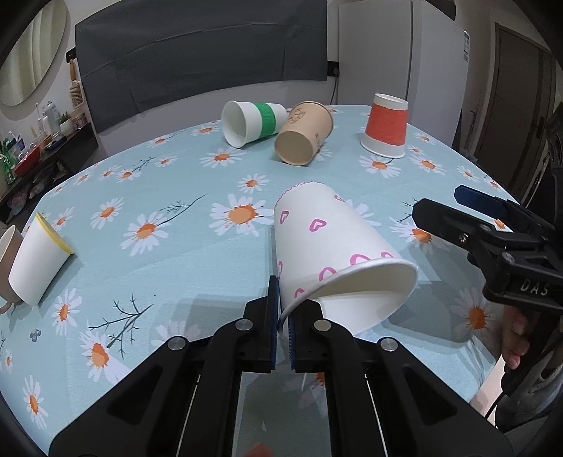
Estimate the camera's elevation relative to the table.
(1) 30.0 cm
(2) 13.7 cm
(2) 13.7 cm

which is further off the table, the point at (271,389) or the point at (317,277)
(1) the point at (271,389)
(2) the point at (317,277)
(2) the point at (317,277)

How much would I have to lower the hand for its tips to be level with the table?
2.0 cm

